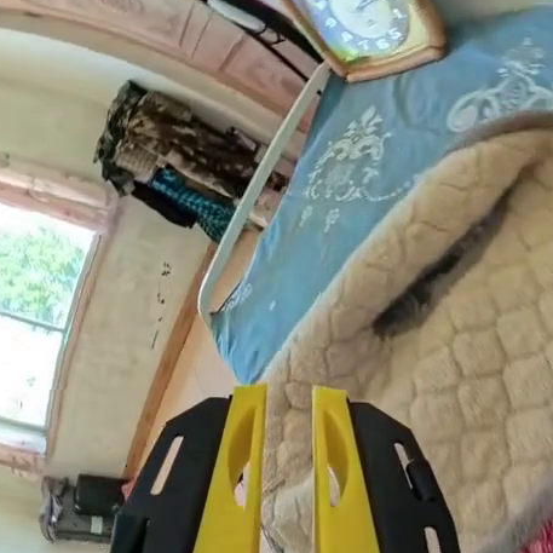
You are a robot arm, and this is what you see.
sensor-to-point at x=147, y=168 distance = 5.9 feet.
depth at the point at x=57, y=341 = 8.3 feet.
the point at x=96, y=458 depth from viewpoint = 8.8 feet.
distance camera to the point at x=51, y=261 = 7.9 feet.
Euclidean the point at x=96, y=458–the point at x=63, y=518 = 2.2 feet.
